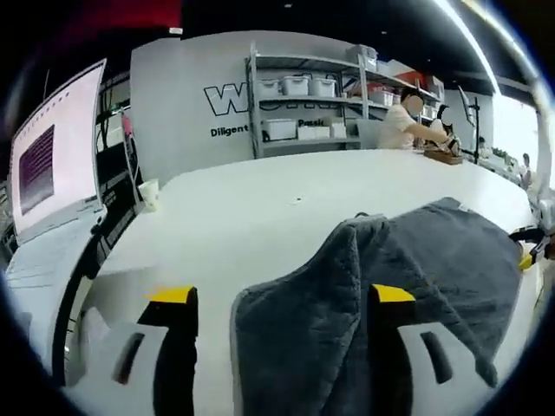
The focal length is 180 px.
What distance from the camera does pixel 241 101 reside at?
2554mm

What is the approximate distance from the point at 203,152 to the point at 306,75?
7.009 ft

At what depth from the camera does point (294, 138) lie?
2567 mm

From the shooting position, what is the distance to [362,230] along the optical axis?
7.89 inches

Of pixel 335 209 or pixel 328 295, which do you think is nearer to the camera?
pixel 328 295

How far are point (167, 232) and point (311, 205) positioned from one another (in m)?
0.339

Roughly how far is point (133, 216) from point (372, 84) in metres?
4.555

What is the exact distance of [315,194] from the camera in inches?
18.82

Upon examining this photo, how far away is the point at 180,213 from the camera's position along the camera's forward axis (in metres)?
0.443

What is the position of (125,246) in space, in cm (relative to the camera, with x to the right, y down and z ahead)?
(-36.8, 8.9, 30.9)

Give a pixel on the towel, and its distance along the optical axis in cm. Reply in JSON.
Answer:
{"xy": [416, 286], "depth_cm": 17.6}

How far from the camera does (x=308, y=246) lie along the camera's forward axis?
29.0cm

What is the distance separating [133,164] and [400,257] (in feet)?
10.299

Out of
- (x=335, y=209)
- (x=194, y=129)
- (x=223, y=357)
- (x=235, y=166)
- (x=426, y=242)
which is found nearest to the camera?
(x=223, y=357)

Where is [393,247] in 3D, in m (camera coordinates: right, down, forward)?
(0.174, 0.060, 0.242)

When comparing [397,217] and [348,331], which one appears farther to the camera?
[397,217]

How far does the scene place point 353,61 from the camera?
2.293 m

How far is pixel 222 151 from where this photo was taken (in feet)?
9.098
